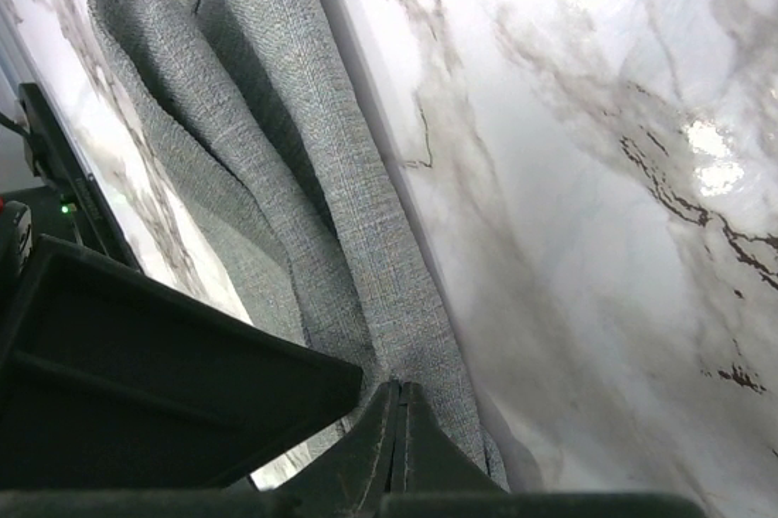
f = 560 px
**Left of the end effector or right of it, where's the grey cloth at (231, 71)?**
left

**Give me the depth of the grey cloth.**
~16.1 cm

